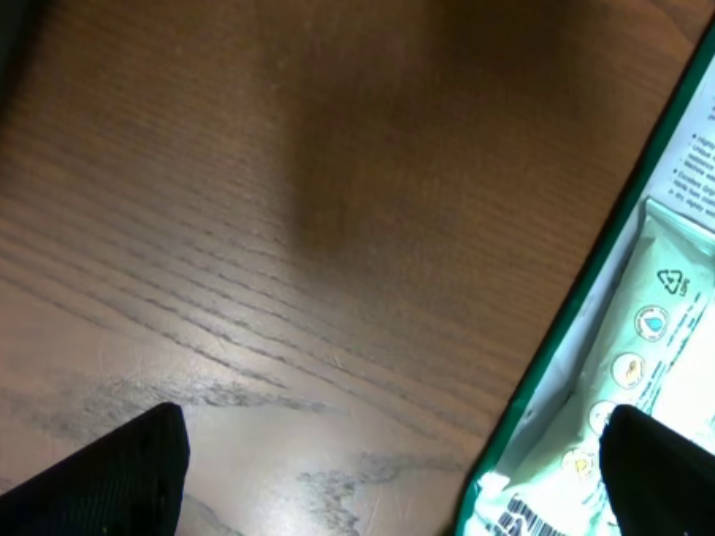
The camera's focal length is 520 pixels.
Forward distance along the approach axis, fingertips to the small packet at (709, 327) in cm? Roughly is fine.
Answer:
about 8 centimeters
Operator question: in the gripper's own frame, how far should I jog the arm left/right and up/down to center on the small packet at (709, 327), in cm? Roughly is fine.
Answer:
right by 12 centimeters, down by 4 centimeters
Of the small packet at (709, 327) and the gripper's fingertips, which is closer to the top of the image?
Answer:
the small packet at (709, 327)
